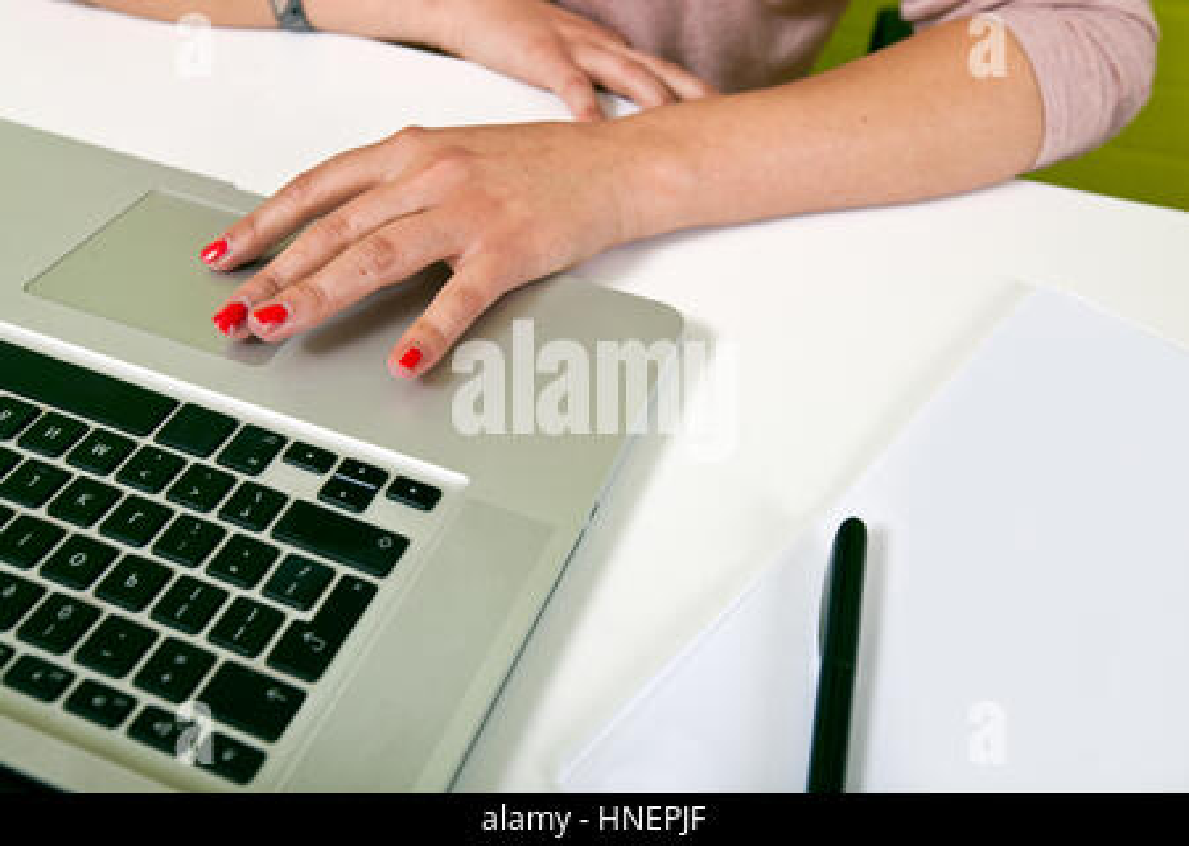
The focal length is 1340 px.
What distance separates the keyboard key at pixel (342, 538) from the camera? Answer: About 0.417 m.
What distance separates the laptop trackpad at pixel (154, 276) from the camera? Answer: About 0.497 m.
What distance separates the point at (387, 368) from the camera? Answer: About 0.476 m.
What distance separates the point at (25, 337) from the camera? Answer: About 0.471 m.
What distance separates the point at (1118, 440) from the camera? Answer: About 0.465 m.
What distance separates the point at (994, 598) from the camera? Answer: About 0.425 m.
